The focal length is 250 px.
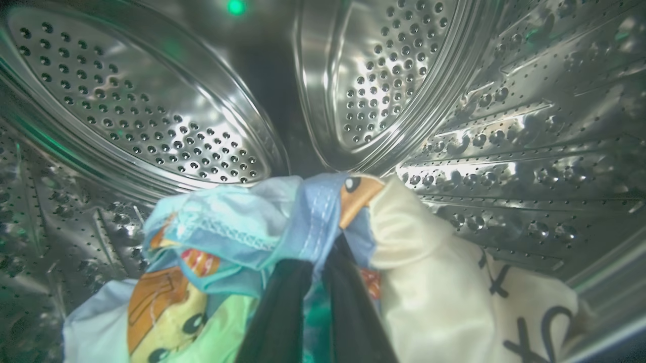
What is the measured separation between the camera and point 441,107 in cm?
26.2

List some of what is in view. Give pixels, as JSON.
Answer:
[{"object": "drum", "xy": [151, 101]}]

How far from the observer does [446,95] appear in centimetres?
25.6
